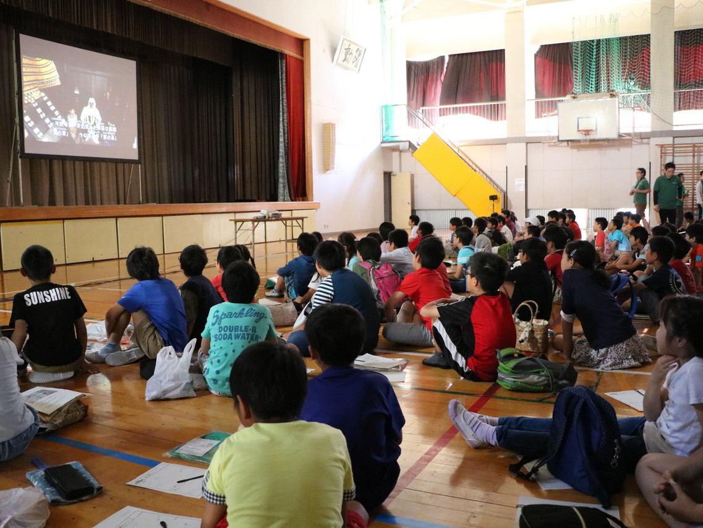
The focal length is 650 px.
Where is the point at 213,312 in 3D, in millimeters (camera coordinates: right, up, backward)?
(-720, -255, -3414)

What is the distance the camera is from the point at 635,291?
517 cm

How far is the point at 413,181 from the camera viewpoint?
19141mm

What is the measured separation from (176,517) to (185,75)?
12722 mm

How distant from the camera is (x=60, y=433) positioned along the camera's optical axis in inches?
121

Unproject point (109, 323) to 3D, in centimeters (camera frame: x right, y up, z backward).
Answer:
(-152, -37, -411)

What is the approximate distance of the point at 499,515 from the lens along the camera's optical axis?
223 cm

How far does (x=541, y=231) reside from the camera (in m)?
9.03

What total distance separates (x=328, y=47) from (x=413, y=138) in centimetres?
417

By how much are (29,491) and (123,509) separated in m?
0.32

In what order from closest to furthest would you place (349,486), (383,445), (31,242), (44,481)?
1. (349,486)
2. (383,445)
3. (44,481)
4. (31,242)

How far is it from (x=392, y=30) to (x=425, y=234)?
11969 millimetres

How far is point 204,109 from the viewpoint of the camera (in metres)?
14.0

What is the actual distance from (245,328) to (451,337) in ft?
4.12

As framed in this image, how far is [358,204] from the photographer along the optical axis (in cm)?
1694

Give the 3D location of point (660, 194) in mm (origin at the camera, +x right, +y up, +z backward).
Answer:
(5496, 1245, -11651)

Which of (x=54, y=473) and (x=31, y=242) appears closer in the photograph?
(x=54, y=473)

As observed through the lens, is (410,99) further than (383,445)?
Yes

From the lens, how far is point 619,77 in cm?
1707

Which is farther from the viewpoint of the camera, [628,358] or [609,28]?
[609,28]

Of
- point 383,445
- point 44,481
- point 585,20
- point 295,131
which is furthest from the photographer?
point 585,20

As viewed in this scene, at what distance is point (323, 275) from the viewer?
15.0ft

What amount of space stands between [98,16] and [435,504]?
32.6 ft
